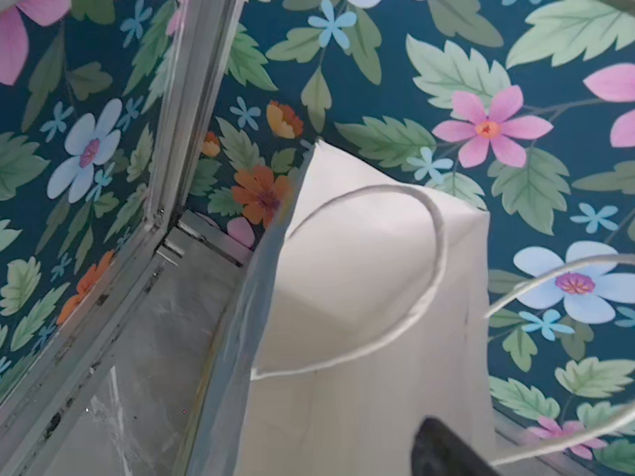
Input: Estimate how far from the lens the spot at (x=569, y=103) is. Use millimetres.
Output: 354 millimetres.
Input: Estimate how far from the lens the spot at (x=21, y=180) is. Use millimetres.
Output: 265 millimetres.
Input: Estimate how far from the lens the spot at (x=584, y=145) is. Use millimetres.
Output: 373 millimetres.
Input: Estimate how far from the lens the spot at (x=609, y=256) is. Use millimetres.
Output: 417 millimetres.
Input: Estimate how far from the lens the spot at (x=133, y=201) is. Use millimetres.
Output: 495 millimetres.
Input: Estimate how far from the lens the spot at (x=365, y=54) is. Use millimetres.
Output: 368 millimetres.
